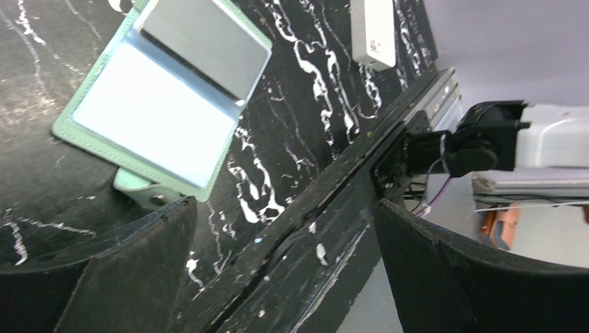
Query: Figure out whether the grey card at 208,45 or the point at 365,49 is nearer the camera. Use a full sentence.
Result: Looking at the point at 365,49 and the grey card at 208,45, what sits nearer the lens is the grey card at 208,45.
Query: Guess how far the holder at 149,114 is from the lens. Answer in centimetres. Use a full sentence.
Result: The distance between the lens and the holder at 149,114 is 19.7 centimetres.
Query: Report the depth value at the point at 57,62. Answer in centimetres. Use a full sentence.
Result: In this image, the depth of the point at 57,62 is roughly 17.3 centimetres.
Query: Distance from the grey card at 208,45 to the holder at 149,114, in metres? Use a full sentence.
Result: The distance from the holder at 149,114 to the grey card at 208,45 is 0.067 metres.
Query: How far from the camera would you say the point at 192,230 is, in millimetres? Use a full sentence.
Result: The distance between the lens and the point at 192,230 is 146 millimetres.
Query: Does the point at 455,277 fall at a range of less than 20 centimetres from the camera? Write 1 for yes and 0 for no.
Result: 1
